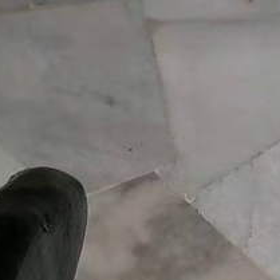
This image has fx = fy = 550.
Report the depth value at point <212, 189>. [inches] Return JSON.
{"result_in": 27.6}

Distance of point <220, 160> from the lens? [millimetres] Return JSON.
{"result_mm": 689}

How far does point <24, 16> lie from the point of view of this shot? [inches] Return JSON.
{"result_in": 31.1}

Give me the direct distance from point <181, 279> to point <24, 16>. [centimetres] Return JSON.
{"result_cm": 43.2}

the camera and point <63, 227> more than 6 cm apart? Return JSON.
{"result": true}

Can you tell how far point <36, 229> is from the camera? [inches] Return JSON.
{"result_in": 3.0}

